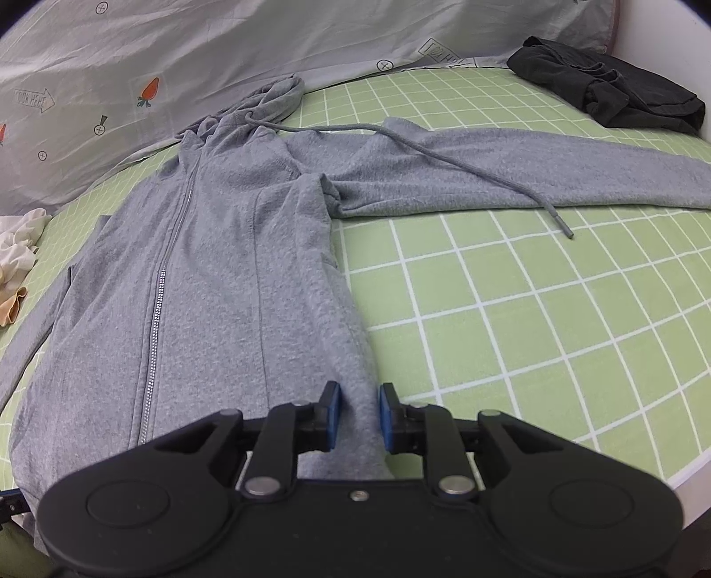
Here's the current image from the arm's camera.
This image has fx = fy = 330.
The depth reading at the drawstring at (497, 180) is 24 cm.
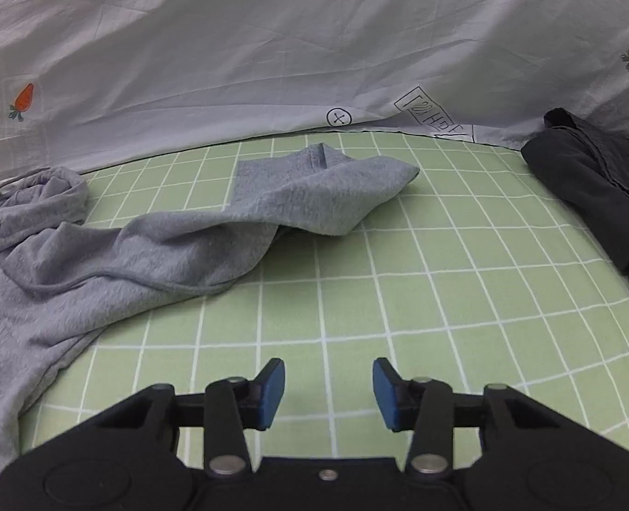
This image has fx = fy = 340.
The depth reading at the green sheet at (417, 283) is 22 cm.
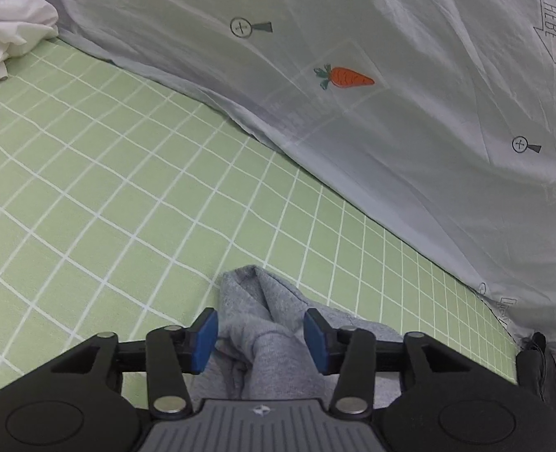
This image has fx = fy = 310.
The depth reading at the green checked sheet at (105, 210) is 23 cm.
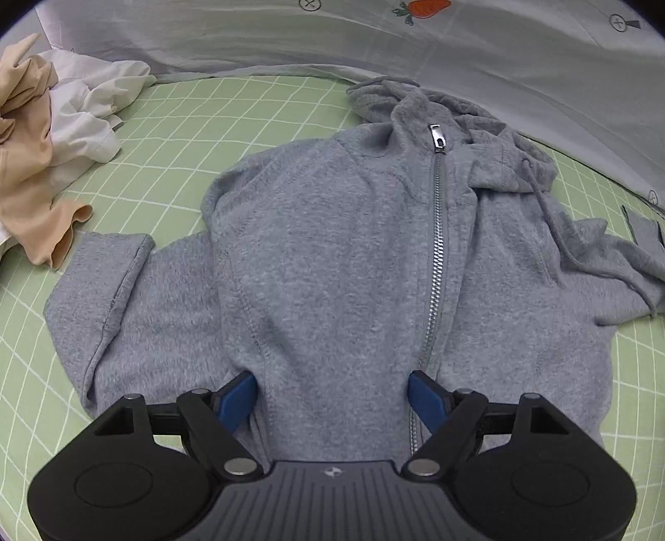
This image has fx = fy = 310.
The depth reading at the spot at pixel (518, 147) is 24 cm.
